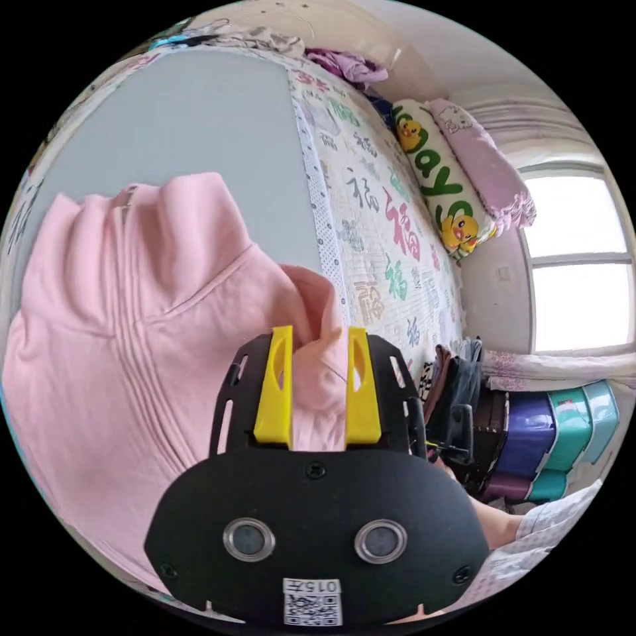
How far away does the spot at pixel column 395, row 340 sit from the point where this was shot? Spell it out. Forty-three centimetres.
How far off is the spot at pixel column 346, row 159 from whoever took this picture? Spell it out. Thirty-eight centimetres.
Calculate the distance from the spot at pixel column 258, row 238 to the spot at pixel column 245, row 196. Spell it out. Seven centimetres.
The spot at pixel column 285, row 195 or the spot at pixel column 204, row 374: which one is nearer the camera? The spot at pixel column 204, row 374.
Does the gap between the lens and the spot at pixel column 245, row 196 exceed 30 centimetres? Nope.
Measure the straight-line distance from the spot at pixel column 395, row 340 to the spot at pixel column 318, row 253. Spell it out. Twenty-seven centimetres.
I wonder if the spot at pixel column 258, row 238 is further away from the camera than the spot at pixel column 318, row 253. Nope.
